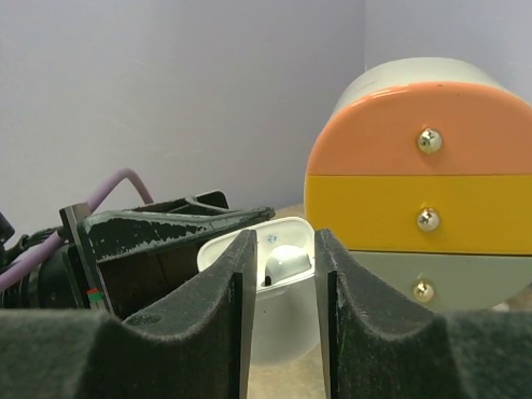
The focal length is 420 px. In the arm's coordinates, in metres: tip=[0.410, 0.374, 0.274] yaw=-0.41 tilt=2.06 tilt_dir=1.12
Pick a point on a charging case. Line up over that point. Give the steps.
Charging case: at (285, 320)
Spot straight below the gripper: (287, 245)
Gap right in the picture ≈ -0.002 m
Gap up in the picture ≈ -0.016 m
Picture right, in the arm's axes = (cos(yaw), sin(yaw)) = (cos(-0.41), sin(-0.41)) = (0.917, -0.399)
Picture up, in the arm's axes = (-sin(yaw), cos(yaw)) = (0.399, 0.917)
Move = gap right · picture right + gap up · picture up = -0.002 · (0.917, -0.399) + (-0.016) · (0.399, 0.917) = (-0.008, -0.014) m
Goal = tip + move = (0.410, 0.374) + (-0.008, -0.014) = (0.402, 0.360) m
Length of the move = √((-0.008)² + (-0.014)²) = 0.016 m
Lined up before the move (within 0.02 m)? 0.016 < 0.02, so yes
